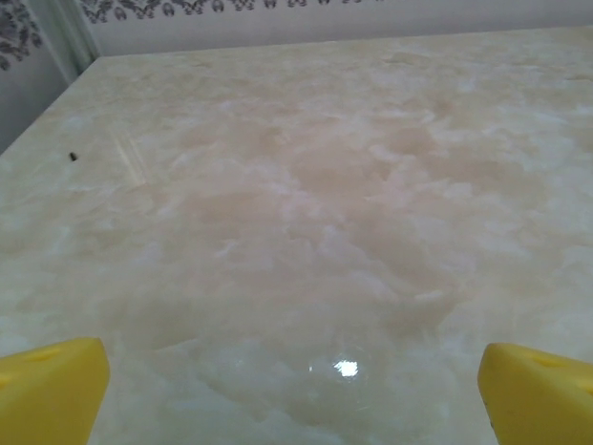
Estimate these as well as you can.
### Find which of point (303, 317) and point (250, 90) lies farther from the camera.
I think point (250, 90).

### Find which of point (306, 44) and point (554, 413) lies farther from the camera.
I think point (306, 44).

### Find which of point (174, 200) and point (451, 31) lies farther from the camera.
I think point (451, 31).

